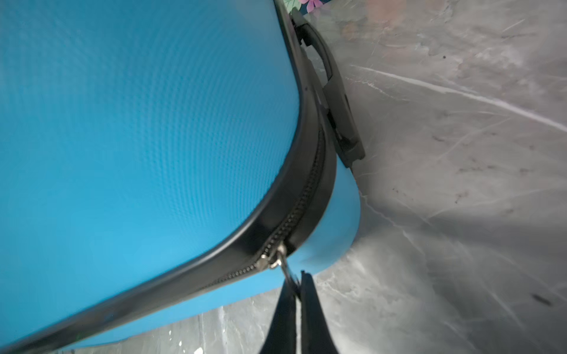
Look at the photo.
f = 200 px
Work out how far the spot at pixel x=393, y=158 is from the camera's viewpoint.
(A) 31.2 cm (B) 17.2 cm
(B) 17.2 cm
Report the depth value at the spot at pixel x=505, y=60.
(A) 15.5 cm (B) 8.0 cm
(A) 15.5 cm
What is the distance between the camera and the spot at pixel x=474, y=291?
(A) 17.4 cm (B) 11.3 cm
(B) 11.3 cm
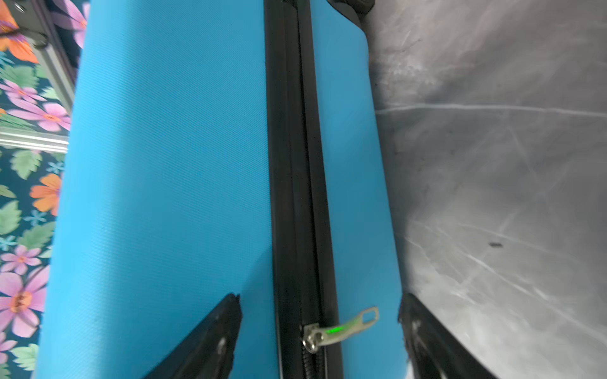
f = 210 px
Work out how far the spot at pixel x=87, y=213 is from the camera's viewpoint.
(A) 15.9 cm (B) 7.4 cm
(B) 7.4 cm
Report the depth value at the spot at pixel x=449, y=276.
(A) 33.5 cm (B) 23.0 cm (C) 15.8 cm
(C) 15.8 cm
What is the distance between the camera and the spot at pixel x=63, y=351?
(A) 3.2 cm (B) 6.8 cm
(B) 6.8 cm
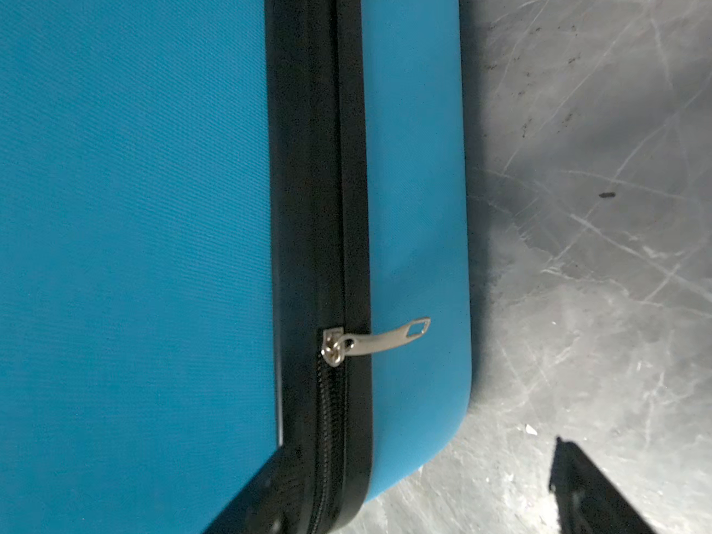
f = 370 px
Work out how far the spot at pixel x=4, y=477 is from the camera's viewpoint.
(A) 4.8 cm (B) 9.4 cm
(B) 9.4 cm
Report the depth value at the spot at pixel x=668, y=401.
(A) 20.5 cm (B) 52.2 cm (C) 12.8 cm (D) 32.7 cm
(C) 12.8 cm
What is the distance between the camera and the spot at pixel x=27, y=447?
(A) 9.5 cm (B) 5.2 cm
(A) 9.5 cm
